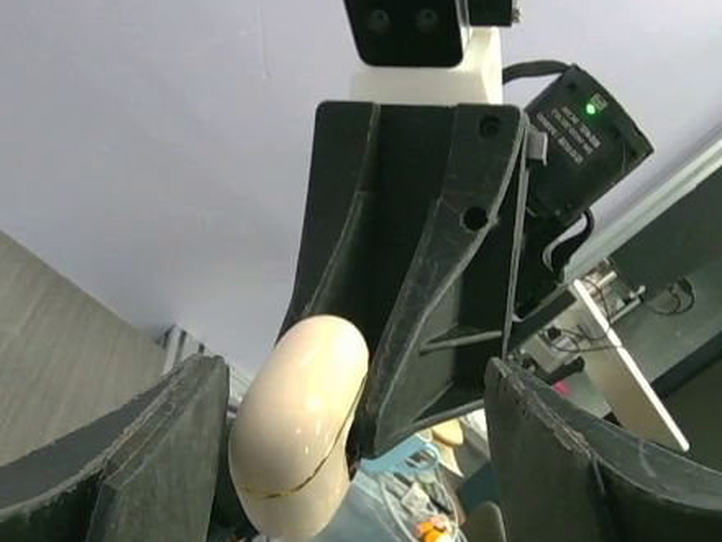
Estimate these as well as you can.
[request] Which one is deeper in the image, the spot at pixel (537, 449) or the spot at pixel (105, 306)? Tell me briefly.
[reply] The spot at pixel (105, 306) is deeper.
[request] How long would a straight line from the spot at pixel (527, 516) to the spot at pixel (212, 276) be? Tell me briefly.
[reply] Best guess: 715 millimeters.
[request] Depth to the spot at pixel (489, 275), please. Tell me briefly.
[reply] The depth is 220 millimeters.
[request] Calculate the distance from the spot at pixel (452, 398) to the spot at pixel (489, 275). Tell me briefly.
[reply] Roughly 44 millimeters in a straight line.
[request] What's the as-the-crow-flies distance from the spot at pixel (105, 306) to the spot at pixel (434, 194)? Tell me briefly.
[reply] approx 655 millimeters
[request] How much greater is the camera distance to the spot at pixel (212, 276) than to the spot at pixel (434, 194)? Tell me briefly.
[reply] The spot at pixel (212, 276) sits 562 millimeters further back.
